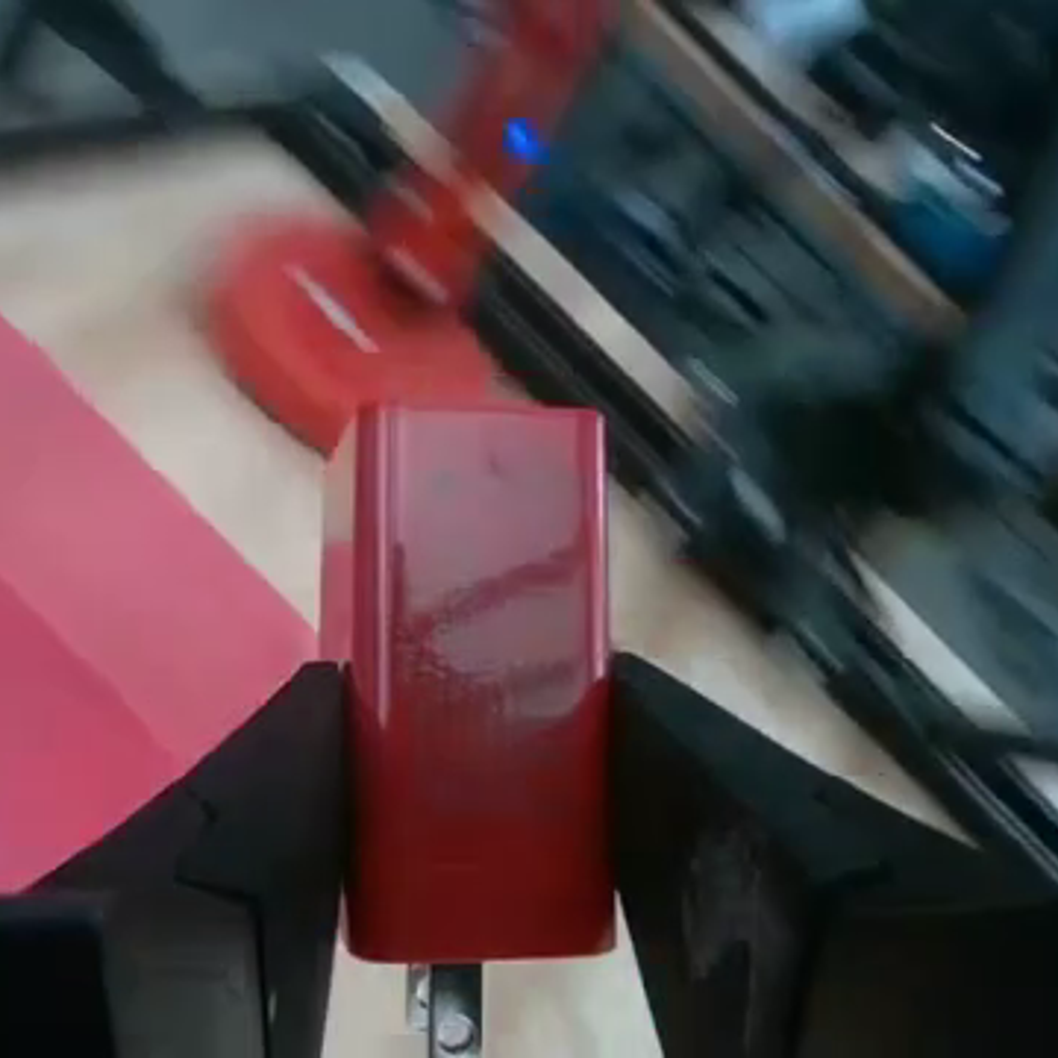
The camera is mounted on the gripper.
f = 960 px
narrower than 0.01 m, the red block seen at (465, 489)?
No.
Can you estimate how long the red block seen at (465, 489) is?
0.054 m.
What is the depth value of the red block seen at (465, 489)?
0.098 m.
